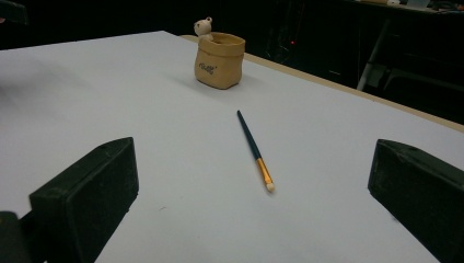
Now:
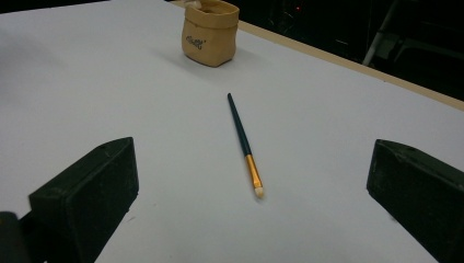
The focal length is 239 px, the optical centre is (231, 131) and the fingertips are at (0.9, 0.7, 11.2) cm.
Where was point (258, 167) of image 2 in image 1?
[267, 168]
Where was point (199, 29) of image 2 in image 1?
[211, 57]
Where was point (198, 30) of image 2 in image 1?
[210, 57]
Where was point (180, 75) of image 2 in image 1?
[193, 95]
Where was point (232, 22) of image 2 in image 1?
[239, 51]
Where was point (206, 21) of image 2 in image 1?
[217, 50]
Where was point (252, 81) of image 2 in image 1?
[257, 101]
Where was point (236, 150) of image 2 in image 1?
[247, 155]
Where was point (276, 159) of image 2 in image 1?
[283, 162]
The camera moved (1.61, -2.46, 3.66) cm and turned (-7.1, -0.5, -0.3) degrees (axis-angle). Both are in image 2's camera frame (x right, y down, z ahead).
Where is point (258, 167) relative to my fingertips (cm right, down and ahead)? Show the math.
Same point in image 1: (267, 168)
Lens distortion: small
Without the rotation = (267, 168) rotated by (7.1, 0.5, 0.3) degrees = (269, 138)
Parallax in y = 138 - 167 = -29 px
Pixels from centre = 138 - 131 = 7 px
Depth = (focal length · move down - pixels from centre · move ahead) / parallax = (239 · (-2.46) - 7 · 3.66) / (-29) = (-587.94 - 25.62) / (-29) = -613.56 / (-29) = 21.2 cm
Right of the camera = (x - centre x) · depth / focal length = (258 - 231) · 21.2 / 239 = 2.4 cm
Down from the camera = (y - centre y) · depth / focal length = (167 - 131) · 21.2 / 239 = 3.2 cm
From the fingertips = (right, down, depth) - fingertips = (2.4, 3.2, 21.2) - (0.9, 0.7, 11.2) = (1.5, 2.5, 10.0) cm
Is that point where the fingertips would close? no
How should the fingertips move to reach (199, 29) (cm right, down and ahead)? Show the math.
Same point in image 1: (211, 57)
Lens distortion: small
Without the rotation = (211, 57) rotated by (7.1, 0.5, 0.3) degrees = (213, 23)
Parallax in x = 213 - 199 = 14 px
Pixels from centre = 213 - 231 = -18 px
Depth = (focal length · move right - pixels from centre · move ahead) / parallax = (239 · 1.61 - (-18) · 3.66) / 14 = (384.79 - (-65.88)) / 14 = 450.67 / 14 = 32.2 cm
Right of the camera = (x - centre x) · depth / focal length = (199 - 231) · 32.2 / 239 = -4.3 cm
Down from the camera = (y - centre y) · depth / focal length = (29 - 131) · 32.2 / 239 = -13.7 cm
From the fingertips = (right, down, depth) - fingertips = (-4.3, -13.7, 32.2) - (0.9, 0.7, 11.2) = (-5.2, -14.4, 21.0) cm
Is that point where the fingertips would close? no
